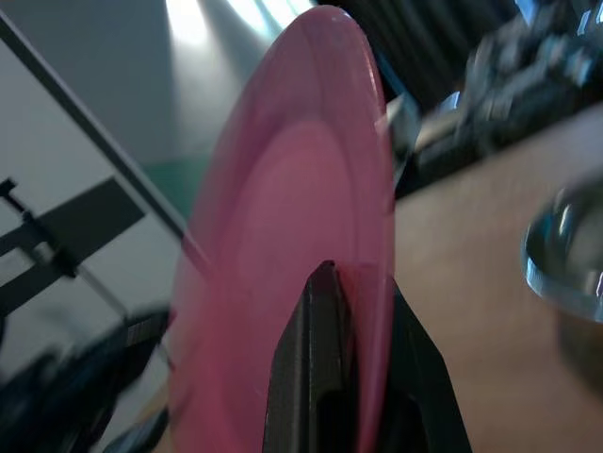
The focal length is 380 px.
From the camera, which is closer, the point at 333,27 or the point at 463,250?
the point at 333,27

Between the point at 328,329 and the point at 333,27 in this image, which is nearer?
the point at 328,329

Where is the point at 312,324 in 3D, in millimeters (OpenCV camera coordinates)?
(2, 20, 74)

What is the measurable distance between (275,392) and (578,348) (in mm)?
246

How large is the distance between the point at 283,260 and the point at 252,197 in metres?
0.051

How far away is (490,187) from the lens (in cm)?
47.7

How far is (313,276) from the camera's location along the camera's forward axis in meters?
0.092

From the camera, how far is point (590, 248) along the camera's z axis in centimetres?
22.8

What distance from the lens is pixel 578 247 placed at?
0.759 ft

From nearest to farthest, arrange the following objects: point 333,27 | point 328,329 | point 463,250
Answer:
point 328,329
point 333,27
point 463,250

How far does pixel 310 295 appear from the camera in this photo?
8.2 centimetres

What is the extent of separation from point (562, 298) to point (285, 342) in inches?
7.36

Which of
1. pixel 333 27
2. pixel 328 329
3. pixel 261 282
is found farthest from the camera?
pixel 261 282

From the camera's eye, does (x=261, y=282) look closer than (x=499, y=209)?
Yes

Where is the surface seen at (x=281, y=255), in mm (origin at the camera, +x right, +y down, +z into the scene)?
(-8, 12, 145)

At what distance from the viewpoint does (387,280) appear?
0.230 ft

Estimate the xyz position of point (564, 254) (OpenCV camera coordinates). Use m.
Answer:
(0.159, 0.019, 0.231)

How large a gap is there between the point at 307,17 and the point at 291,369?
10.5cm

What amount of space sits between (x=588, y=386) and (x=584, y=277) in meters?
0.060

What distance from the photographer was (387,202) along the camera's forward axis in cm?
6.9

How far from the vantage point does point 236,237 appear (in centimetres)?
18.8

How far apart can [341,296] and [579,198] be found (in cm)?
23.9

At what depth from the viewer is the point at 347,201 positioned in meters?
0.109
